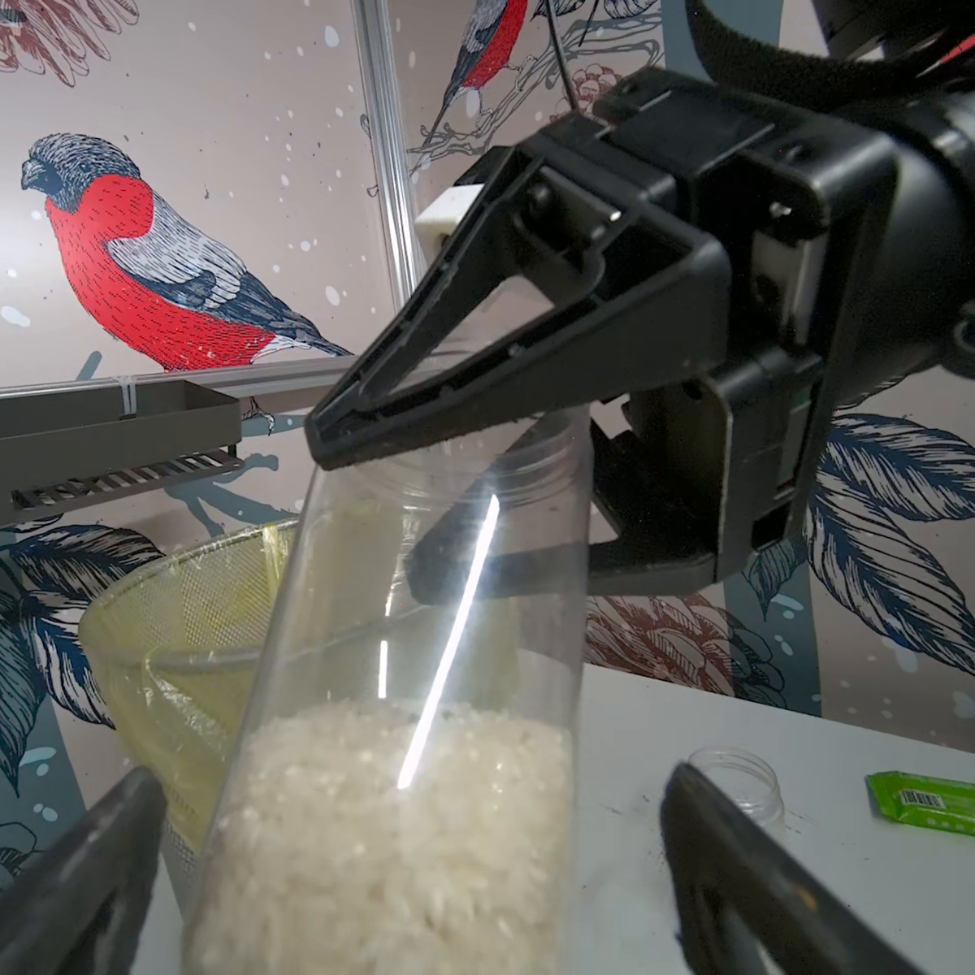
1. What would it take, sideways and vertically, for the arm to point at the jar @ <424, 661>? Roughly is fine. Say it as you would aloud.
Right: zero centimetres / up: two centimetres
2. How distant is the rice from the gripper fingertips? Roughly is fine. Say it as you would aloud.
Two centimetres
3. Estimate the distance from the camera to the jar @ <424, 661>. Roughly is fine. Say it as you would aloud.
Nine centimetres
